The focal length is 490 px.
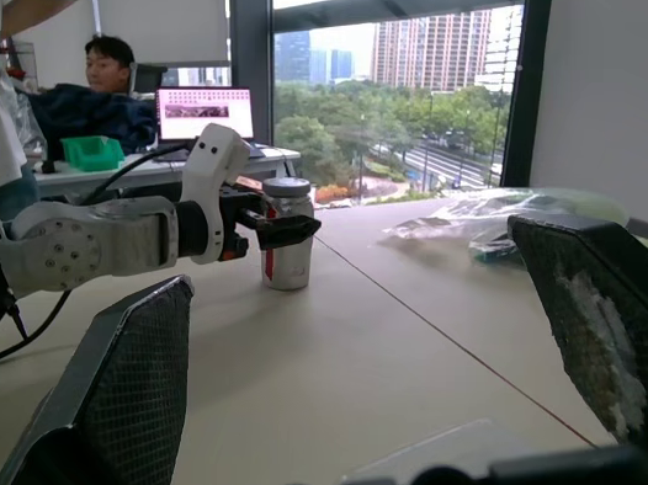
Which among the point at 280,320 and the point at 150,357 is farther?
the point at 280,320

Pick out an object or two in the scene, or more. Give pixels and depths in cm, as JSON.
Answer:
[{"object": "jar", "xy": [290, 268], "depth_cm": 49.9}]

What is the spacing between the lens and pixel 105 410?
0.064 m

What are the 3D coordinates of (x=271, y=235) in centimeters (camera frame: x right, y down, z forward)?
(-4.7, -0.6, 42.9)

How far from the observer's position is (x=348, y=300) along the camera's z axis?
49.5cm

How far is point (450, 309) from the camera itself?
489 millimetres

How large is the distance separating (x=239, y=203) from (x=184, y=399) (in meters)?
0.350

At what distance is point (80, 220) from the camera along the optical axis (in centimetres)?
32.4

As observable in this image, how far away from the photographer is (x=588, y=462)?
49 millimetres

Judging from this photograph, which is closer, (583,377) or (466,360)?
(583,377)

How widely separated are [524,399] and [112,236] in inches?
12.49

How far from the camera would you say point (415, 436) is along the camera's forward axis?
301mm

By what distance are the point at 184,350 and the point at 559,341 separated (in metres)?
0.069

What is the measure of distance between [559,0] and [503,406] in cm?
80.7

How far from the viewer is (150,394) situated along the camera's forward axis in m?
0.075

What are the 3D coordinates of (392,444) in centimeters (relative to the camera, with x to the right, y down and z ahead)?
(4.1, 12.2, 29.1)

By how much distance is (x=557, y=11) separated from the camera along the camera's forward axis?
865mm
